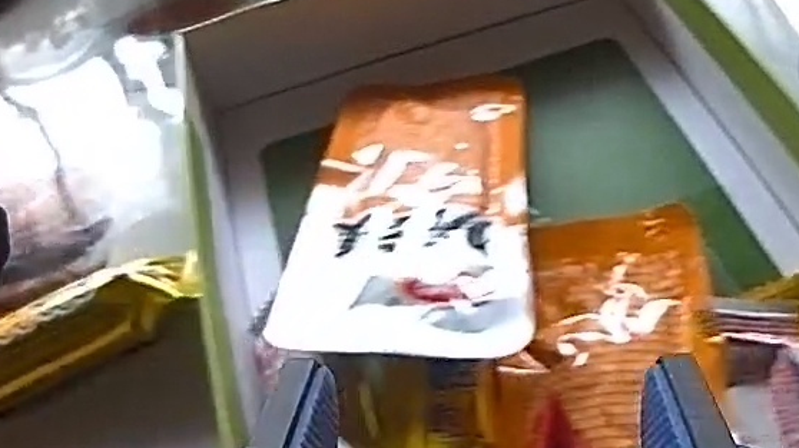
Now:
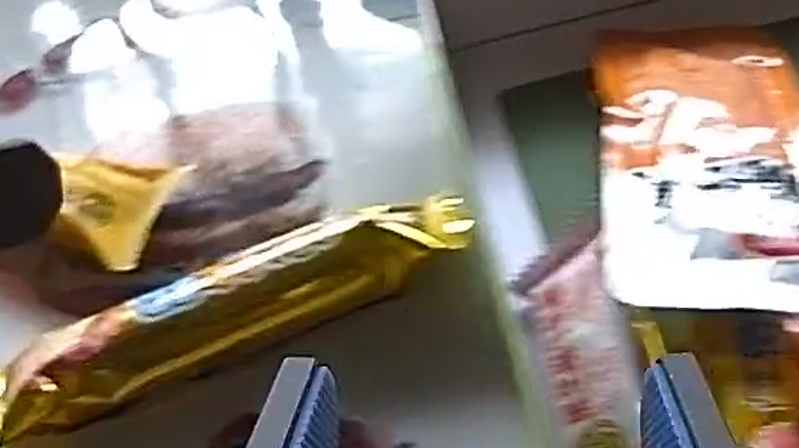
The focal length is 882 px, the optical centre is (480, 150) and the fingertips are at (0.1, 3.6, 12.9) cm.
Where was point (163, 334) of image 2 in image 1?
out of view
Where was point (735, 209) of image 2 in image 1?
[406, 258]
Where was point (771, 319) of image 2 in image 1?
[441, 360]
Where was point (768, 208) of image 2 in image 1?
[437, 255]
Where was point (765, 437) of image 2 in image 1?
out of view
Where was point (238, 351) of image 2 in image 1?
[23, 395]
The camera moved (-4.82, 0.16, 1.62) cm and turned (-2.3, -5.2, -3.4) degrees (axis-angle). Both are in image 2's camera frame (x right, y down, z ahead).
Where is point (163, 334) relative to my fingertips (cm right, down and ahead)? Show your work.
Match in image 1: out of view, so can't triangulate
Depth by eye ≈ 19.6 cm
Right of the camera ≈ -7.5 cm
Down from the camera ≈ 4.3 cm
From the fingertips = (right, down, depth) - fingertips = (-7.5, 4.3, 19.6) - (0.1, 3.6, 12.9) = (-7.6, 0.7, 6.7) cm
Between the fingers? no
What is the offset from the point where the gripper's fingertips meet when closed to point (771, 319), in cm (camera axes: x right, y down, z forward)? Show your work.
Match in image 1: (441, 360)
Lens distortion: noticeable, but triangulation still works here
With the camera's turn undone = (441, 360) rotated by (2.3, 5.2, 3.4) degrees = (510, 323)
Disparity in x = 510 - 771 = -261 px
Pixels from centre = 510 - 480 = 30 px
Depth = (focal length * move right - pixels from centre * move ahead) / disparity = (882 * (-4.82) - 30 * 1.62) / (-261) = (-4251.24 - 48.6) / (-261) = -4299.84 / (-261) = 16.5 cm
Right of the camera ≈ 5.7 cm
Down from the camera ≈ 3.3 cm
From the fingertips = (right, down, depth) - fingertips = (5.7, 3.3, 16.5) - (0.1, 3.6, 12.9) = (5.6, -0.3, 3.6) cm
Between the fingers? no
